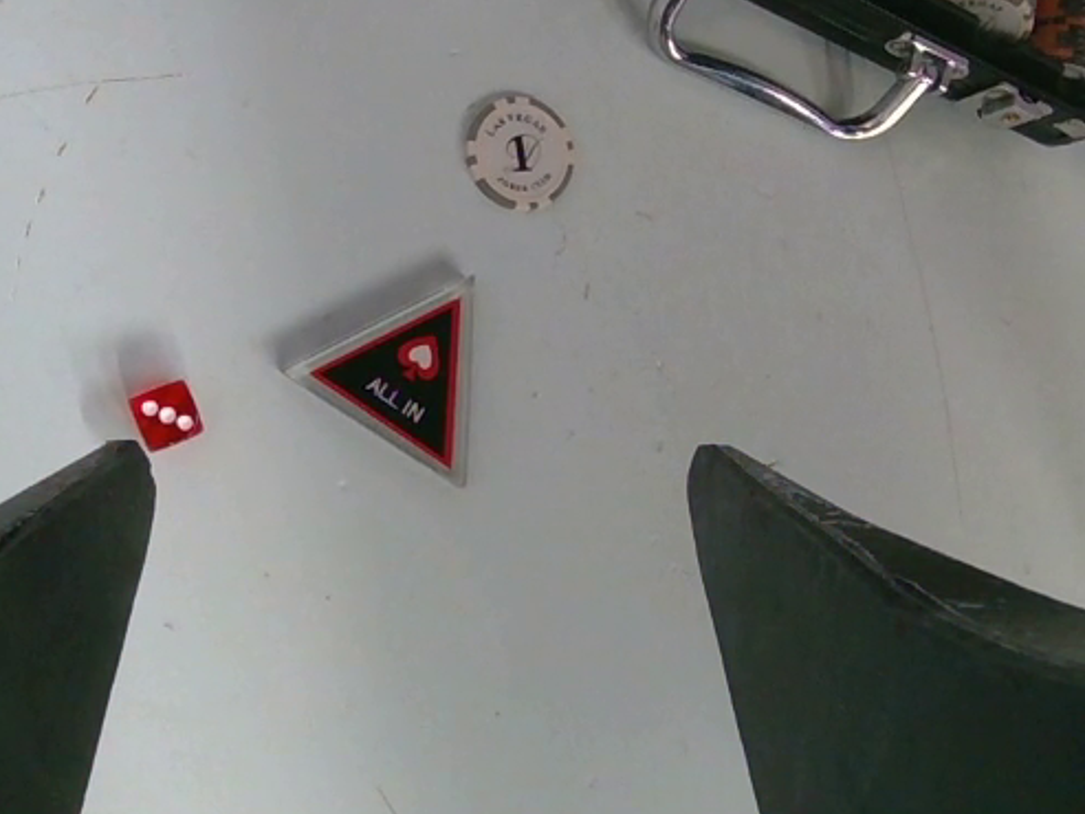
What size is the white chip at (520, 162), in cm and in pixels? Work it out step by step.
Real size ≈ 4.1 cm
Opposite edges: (520, 95), (520, 210)
Size in the image = 210 − 95 = 115 px
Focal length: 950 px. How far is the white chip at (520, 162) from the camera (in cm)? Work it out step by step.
Depth = focal length × real size / size in the image = 950 × 4.1 / 115 = 33.9 cm
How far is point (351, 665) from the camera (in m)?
0.305
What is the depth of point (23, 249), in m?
0.281
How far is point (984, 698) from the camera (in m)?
0.071
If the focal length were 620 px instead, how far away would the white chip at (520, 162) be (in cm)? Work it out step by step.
Depth = focal length × real size / size in the image = 620 × 4.1 / 115 = 22.1 cm
